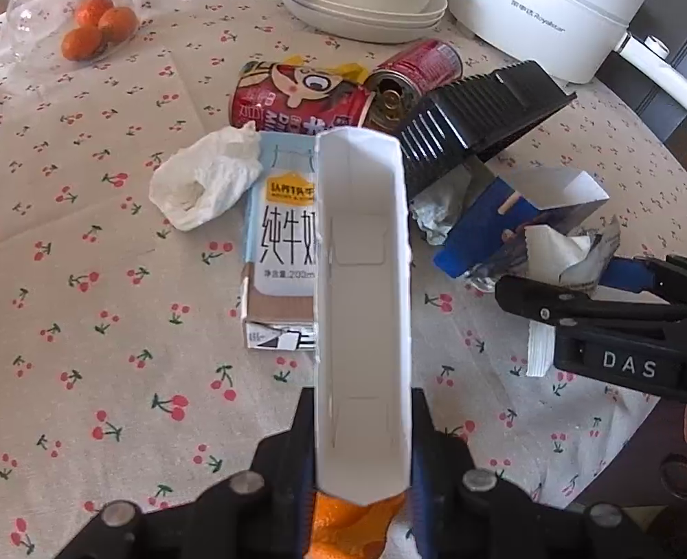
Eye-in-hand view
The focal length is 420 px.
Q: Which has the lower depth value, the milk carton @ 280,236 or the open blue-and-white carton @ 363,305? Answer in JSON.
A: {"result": "open blue-and-white carton"}
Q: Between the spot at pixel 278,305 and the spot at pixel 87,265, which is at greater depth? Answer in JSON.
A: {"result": "spot at pixel 87,265"}
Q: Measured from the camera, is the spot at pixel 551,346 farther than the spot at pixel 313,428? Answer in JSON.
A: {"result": true}
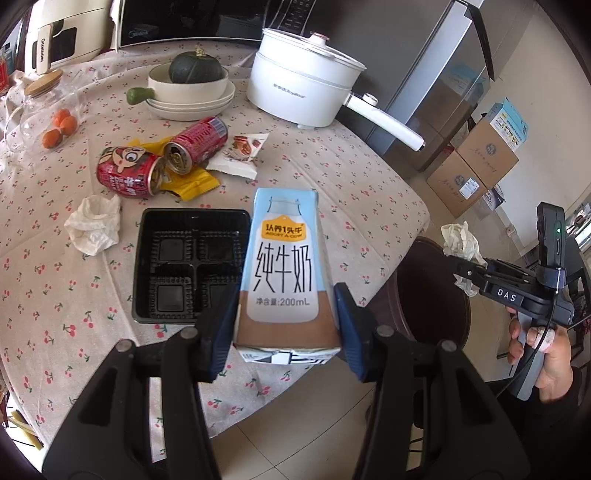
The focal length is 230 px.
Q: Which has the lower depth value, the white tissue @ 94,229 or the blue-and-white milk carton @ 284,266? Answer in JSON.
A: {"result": "blue-and-white milk carton"}
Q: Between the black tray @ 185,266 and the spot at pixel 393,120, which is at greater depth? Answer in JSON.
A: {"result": "spot at pixel 393,120"}
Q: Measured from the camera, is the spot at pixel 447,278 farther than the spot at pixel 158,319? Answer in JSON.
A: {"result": true}
